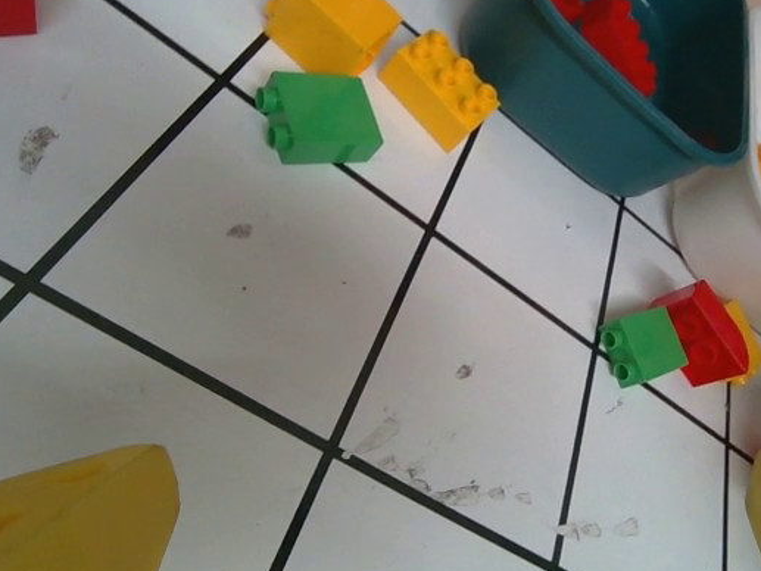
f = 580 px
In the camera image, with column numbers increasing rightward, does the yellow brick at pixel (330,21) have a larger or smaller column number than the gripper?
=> smaller
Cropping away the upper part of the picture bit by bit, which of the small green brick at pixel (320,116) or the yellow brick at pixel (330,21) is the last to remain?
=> the small green brick
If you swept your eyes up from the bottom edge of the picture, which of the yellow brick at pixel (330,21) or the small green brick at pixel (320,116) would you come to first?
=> the small green brick
